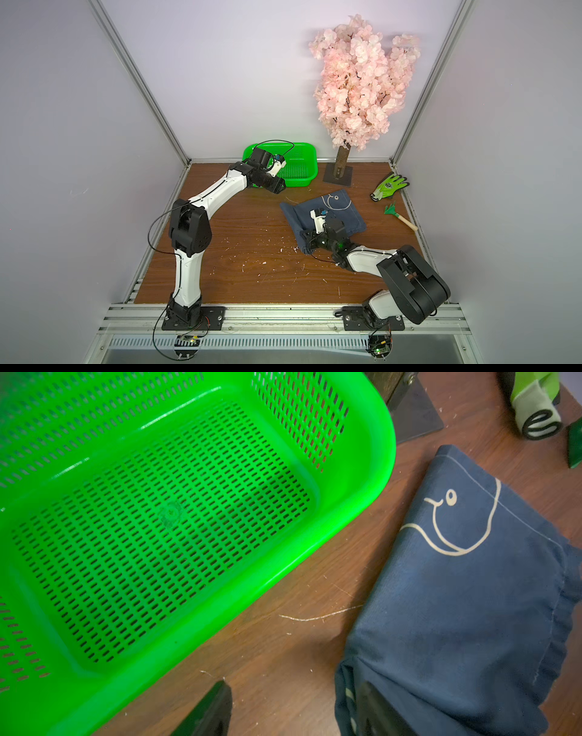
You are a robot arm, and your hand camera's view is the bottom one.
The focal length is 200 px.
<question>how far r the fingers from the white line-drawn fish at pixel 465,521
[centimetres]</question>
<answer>28.6 centimetres</answer>
